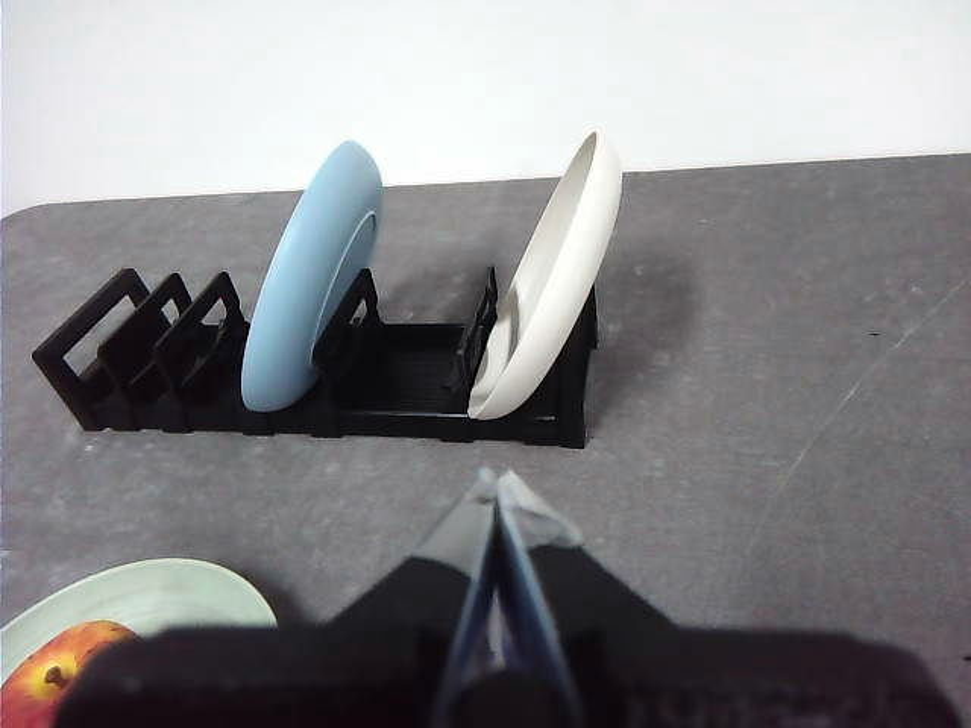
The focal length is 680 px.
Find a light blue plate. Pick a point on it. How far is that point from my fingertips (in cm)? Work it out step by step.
Where the fingertips would meet: pixel (496, 493), depth ≈ 13.4 cm
Light blue plate: pixel (325, 246), depth ≈ 40.1 cm
Forward = object depth − fingertip depth = 40.1 − 13.4 = 26.7 cm
Right of the fingertips ≈ -10.1 cm
Down from the fingertips ≈ -9.4 cm
Total distance = √(forward² + right² + down²) = √(26.7² + (-10.1)² + (-9.4)²) = 30.1 cm
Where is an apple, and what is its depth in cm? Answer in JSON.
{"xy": [32, 693], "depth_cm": 29.9}
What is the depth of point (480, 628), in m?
0.104
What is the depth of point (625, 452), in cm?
45.0
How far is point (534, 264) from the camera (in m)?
0.526
